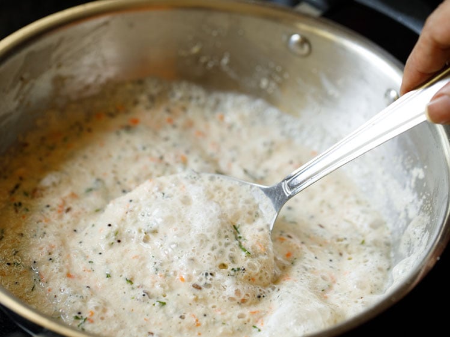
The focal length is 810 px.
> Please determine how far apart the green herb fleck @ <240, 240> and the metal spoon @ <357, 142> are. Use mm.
76 millimetres
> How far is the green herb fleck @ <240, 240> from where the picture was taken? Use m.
0.409 metres
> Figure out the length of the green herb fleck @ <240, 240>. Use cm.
1.7 centimetres
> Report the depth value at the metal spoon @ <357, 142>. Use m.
0.399 metres
